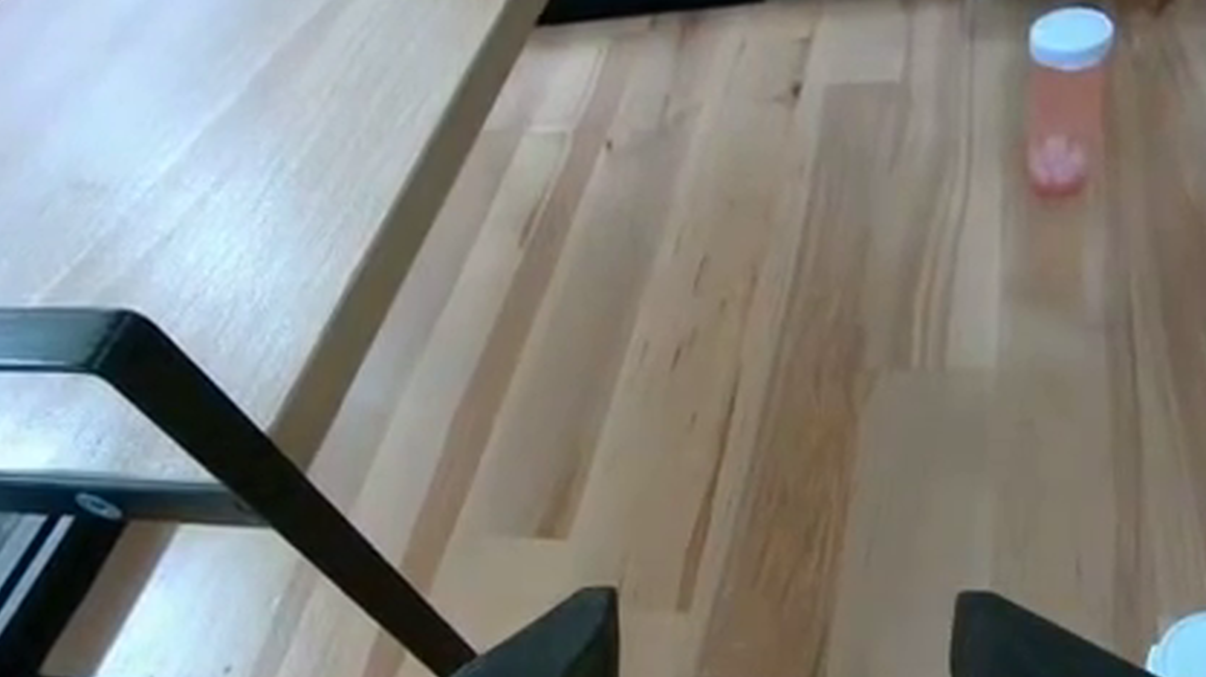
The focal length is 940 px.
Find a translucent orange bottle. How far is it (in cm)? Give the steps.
Location: (1074, 33)
Opposite edges: (1063, 193), (1072, 11)
Span in the image = √((1072 − 1063)² + (193 − 11)²) = 182 px
Physical span ≈ 6.3 cm
Depth = focal length × physical span ÷ span in the image = 940 × 6.3 ÷ 182 = 32.5 cm
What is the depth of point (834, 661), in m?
0.264
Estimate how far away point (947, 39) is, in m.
0.424
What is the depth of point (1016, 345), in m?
0.315
